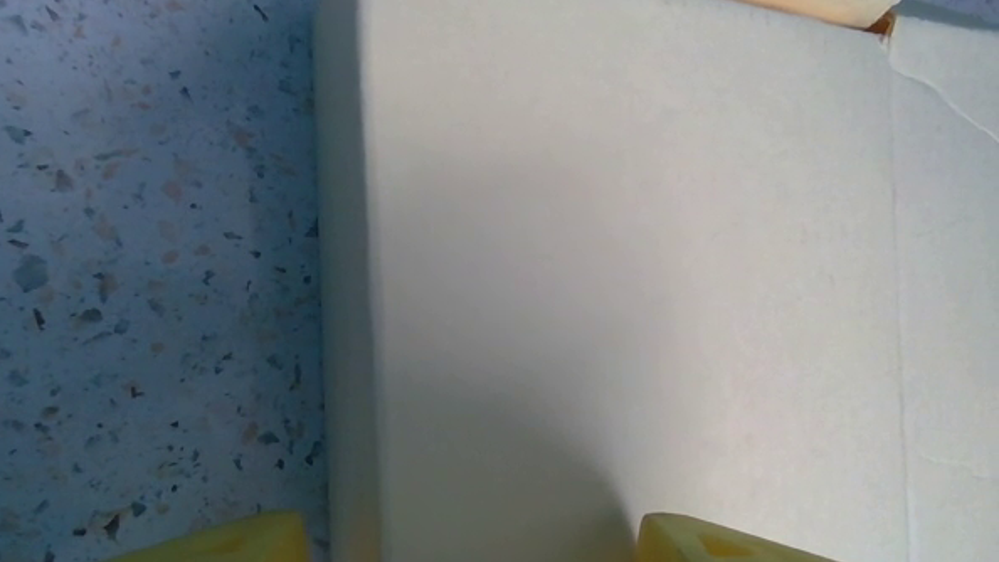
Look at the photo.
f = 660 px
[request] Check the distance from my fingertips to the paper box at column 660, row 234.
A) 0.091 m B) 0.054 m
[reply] B) 0.054 m
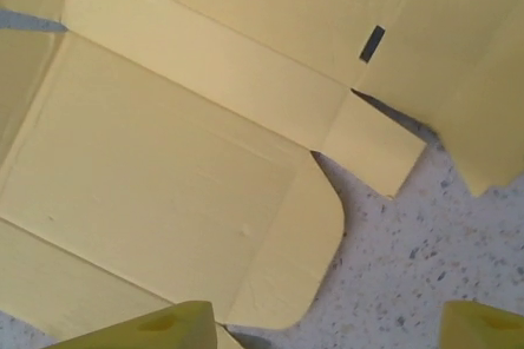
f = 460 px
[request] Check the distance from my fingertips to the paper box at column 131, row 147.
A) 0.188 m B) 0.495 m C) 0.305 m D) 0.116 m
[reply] A) 0.188 m
